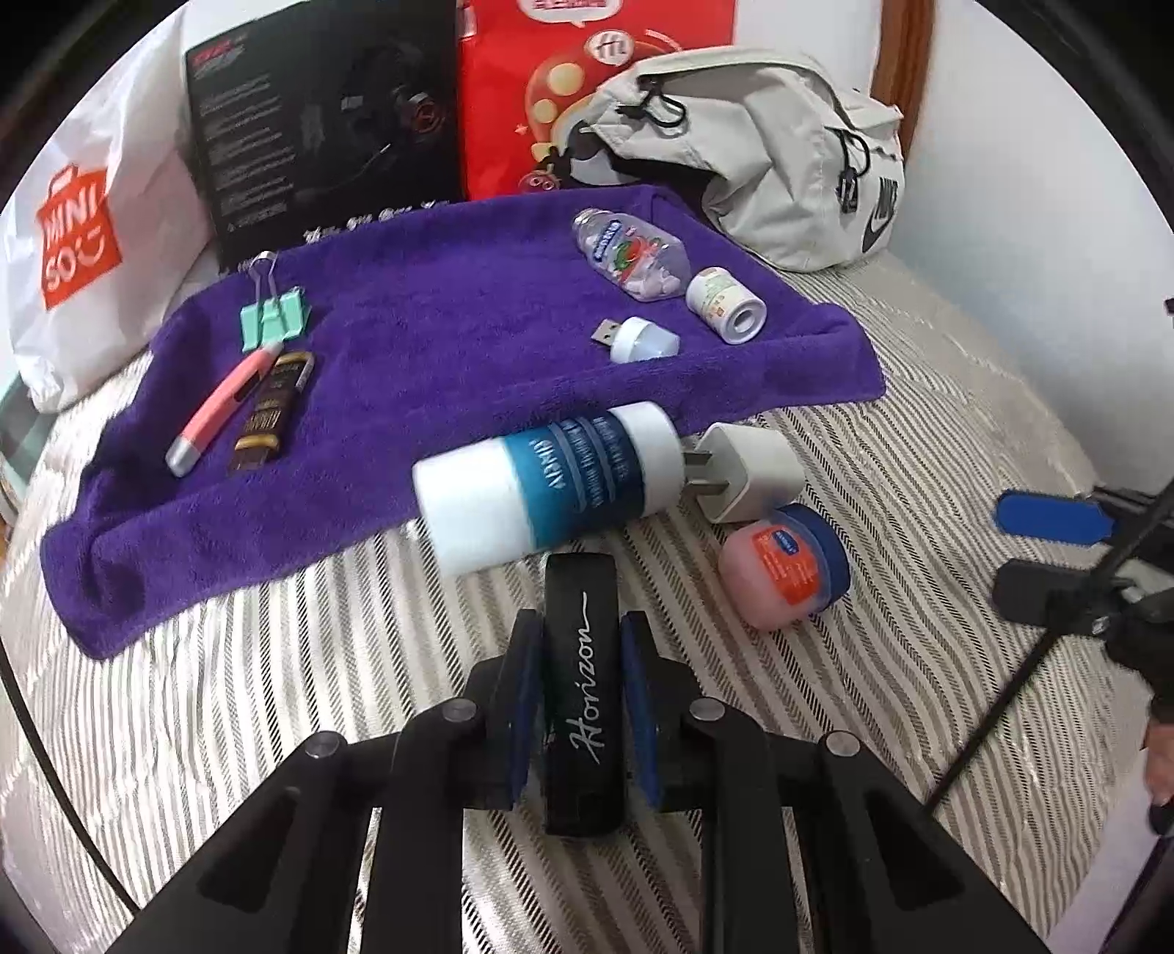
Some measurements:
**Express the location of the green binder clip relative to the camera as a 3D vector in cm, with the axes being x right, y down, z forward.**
(-17.0, -10.7, 19.0)

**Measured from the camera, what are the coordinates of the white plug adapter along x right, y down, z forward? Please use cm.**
(4.9, -1.2, 12.8)

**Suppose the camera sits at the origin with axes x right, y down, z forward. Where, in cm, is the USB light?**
(2.3, -6.7, 16.9)

